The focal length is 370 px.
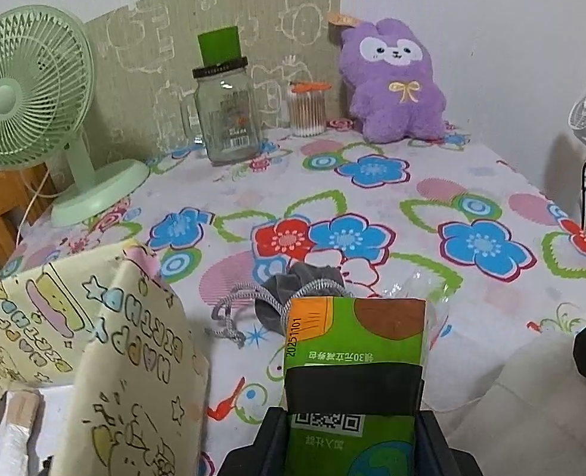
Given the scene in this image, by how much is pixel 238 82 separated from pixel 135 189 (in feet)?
0.672

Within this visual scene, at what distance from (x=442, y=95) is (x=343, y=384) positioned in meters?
0.493

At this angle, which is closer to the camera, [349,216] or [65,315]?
[65,315]

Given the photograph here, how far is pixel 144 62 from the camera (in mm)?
525

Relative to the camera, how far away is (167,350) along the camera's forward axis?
0.155 meters

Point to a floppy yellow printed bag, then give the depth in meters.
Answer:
(46, 379), 0.193 meters

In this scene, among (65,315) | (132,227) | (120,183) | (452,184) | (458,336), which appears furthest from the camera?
(120,183)

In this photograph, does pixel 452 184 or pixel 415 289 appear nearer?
pixel 415 289

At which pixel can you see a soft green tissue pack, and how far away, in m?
[353,384], 0.108 m

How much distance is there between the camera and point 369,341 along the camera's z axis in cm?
11.7

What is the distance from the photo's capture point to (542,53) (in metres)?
0.532

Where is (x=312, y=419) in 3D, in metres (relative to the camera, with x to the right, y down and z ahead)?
(0.005, 0.056, 0.104)

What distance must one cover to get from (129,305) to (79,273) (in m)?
0.051

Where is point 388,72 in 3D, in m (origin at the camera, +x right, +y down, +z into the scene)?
(0.119, -0.234, 0.457)

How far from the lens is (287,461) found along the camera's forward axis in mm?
99

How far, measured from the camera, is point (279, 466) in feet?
0.299

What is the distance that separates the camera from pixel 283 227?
1.083 feet

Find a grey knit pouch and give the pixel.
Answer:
[284,295]

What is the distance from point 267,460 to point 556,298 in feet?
0.768

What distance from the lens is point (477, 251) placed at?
0.869ft
